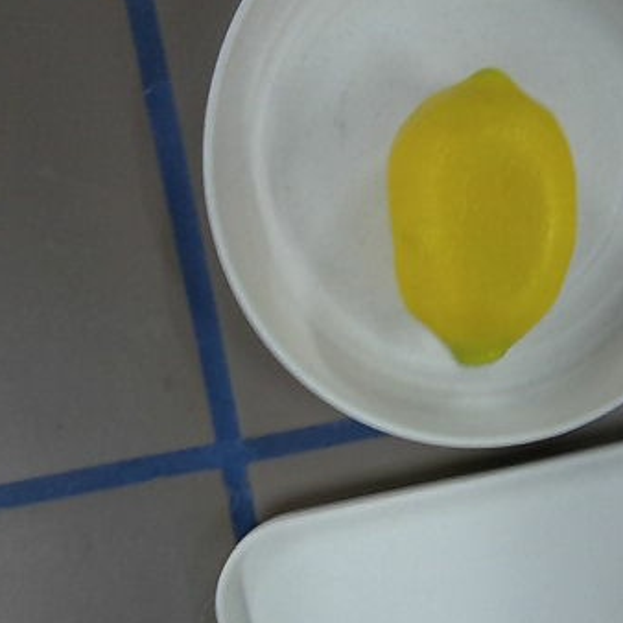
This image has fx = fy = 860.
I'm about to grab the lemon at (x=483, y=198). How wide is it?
Edge to edge, the lemon at (x=483, y=198) spans 56 millimeters.
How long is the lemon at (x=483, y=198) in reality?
From one end to the other, the lemon at (x=483, y=198) is roughly 89 millimeters.
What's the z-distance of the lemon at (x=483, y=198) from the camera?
The lemon at (x=483, y=198) is at a depth of 250 millimeters.
